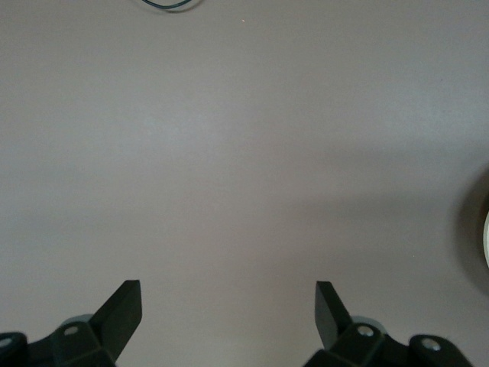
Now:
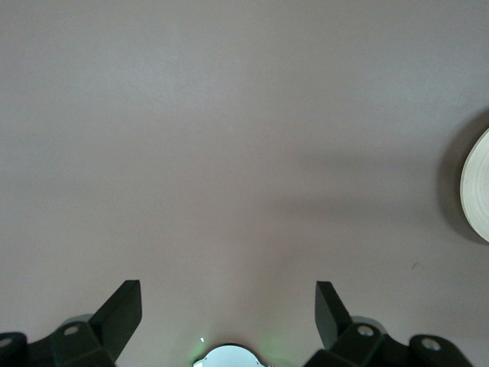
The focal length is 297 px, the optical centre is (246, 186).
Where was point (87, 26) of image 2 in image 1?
[59, 120]
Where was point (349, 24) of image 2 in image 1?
[328, 87]
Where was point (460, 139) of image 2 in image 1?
[474, 194]
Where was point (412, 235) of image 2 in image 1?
[436, 305]
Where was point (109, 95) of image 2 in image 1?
[87, 185]
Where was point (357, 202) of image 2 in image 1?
[365, 273]
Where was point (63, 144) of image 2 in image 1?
[44, 238]
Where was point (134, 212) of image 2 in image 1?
hidden
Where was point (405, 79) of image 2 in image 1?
[399, 136]
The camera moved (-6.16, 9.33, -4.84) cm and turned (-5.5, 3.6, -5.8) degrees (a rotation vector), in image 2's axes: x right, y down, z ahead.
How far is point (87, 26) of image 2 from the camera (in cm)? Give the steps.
In image 1: (59, 120)
Lens distortion: small
Corrected for the turn = (59, 120) rotated by (5.5, -3.6, 5.8) degrees = (35, 65)
Parallax in x = 35 - 87 = -52 px
Pixels from centre = 35 - 246 = -211 px
Depth = (focal length * move right - pixels from centre * move ahead) / parallax = (297 * (-6.16) - (-211) * (-4.84)) / (-52) = (-1829.52 - 1021.24) / (-52) = -2850.76 / (-52) = 54.8 cm
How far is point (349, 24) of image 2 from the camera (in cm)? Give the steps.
In image 1: (328, 87)
Lens distortion: small
Corrected for the turn = (328, 87) rotated by (5.5, -3.6, 5.8) degrees = (322, 64)
Parallax in y = 64 - 24 = 40 px
Pixels from centre = 64 - 186 = -122 px
Depth = (focal length * move down - pixels from centre * move ahead) / parallax = (297 * 9.33 - (-122) * (-4.84)) / 40 = (2771.01 - 590.48) / 40 = 2180.53 / 40 = 54.5 cm
